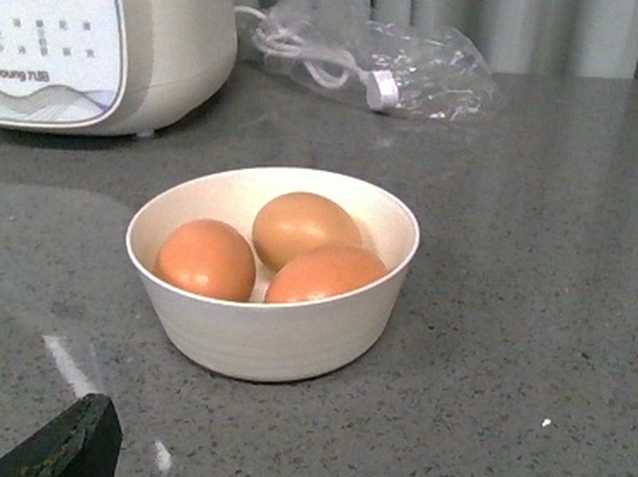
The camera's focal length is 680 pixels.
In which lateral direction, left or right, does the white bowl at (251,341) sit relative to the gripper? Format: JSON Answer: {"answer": "left"}
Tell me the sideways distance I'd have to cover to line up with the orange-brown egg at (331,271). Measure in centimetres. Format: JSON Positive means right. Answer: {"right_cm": -0.7}
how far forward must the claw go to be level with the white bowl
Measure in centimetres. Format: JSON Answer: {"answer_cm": 12.4}
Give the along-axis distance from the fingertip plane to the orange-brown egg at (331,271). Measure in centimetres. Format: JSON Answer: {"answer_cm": 14.7}
